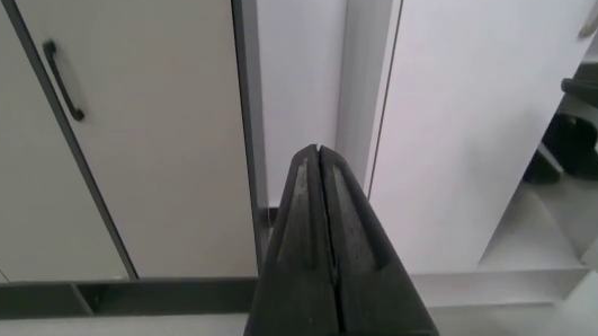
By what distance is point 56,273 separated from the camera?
0.666m

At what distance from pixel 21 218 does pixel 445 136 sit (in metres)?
0.653

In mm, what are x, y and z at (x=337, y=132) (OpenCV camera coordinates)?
(77, -74, 791)

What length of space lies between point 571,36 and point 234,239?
0.536 meters

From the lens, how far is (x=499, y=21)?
423 millimetres

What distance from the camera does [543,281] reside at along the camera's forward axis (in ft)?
2.584

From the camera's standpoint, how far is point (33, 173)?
1.703 feet

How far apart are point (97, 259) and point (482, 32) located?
681 millimetres

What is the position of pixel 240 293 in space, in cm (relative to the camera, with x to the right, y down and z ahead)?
(-12.4, 25.9, 76.4)

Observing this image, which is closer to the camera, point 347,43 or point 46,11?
point 46,11

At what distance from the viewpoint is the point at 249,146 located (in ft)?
1.656

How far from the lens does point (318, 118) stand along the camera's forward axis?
0.786 meters

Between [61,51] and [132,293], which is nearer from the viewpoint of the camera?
[61,51]

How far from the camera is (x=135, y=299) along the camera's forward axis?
773 mm

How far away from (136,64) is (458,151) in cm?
43.8

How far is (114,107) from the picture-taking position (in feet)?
1.509

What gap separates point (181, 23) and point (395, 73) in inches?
9.85

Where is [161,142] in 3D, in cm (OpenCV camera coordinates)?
(-18.6, -3.4, 49.5)

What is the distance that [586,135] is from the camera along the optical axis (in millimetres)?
681

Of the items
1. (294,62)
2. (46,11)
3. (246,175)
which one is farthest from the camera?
(294,62)

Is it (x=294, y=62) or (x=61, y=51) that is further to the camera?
(x=294, y=62)

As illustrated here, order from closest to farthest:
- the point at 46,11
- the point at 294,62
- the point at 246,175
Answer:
the point at 46,11, the point at 246,175, the point at 294,62

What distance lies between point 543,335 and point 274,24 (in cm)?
81.5
